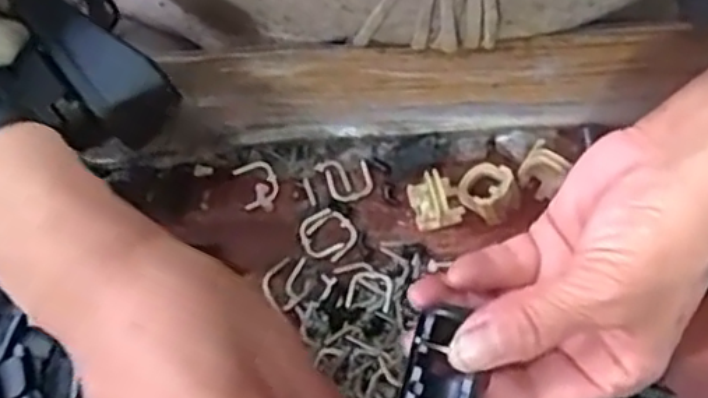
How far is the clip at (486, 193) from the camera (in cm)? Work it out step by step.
Edge pixels: (505, 165), (471, 211)
Real size ≈ 2.4 cm
Size in the image = √((505 − 471)² + (211 − 165)²) = 57 px
Focal length ≈ 800 px
Distance = focal length × real size ÷ size in the image = 800 × 2.4 ÷ 57 = 33.7 cm
